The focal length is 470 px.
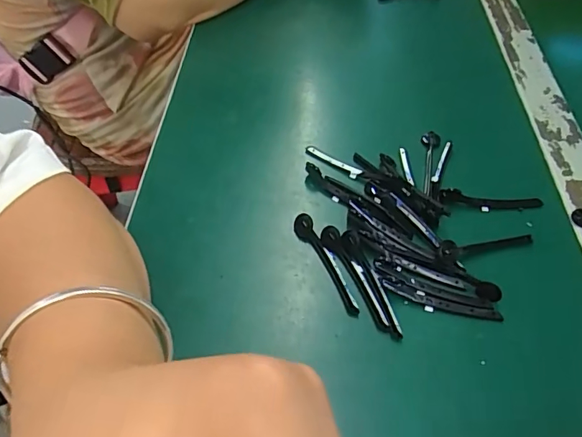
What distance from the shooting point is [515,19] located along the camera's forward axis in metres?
0.478

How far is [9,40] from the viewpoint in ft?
2.068

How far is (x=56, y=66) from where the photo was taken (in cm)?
64.2

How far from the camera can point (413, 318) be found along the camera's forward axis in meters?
0.272

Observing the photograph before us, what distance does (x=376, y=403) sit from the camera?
0.246 metres

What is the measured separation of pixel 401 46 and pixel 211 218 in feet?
1.163

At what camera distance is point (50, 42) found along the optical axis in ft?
2.035

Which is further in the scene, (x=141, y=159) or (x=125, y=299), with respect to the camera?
(x=141, y=159)

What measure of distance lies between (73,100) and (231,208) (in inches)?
17.95

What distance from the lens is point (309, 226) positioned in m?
0.304

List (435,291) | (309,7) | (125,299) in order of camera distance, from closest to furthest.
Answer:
(125,299) < (435,291) < (309,7)

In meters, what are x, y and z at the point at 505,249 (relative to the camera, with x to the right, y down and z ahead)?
(0.139, 0.020, 0.300)

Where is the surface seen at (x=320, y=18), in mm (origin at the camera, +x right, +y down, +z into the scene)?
(33, -222, 526)

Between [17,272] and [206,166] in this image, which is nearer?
[17,272]

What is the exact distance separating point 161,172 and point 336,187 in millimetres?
123

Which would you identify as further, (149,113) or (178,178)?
(149,113)

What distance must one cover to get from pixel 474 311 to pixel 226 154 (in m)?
0.199

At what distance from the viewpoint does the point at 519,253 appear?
0.980 ft

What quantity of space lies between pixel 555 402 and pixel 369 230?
0.141m

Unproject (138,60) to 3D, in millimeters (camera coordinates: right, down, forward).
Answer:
(-209, -218, 669)

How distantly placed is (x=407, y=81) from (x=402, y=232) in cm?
32.9

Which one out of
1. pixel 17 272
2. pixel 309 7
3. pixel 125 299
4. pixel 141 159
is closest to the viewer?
pixel 125 299

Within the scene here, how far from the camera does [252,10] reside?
19.17 inches
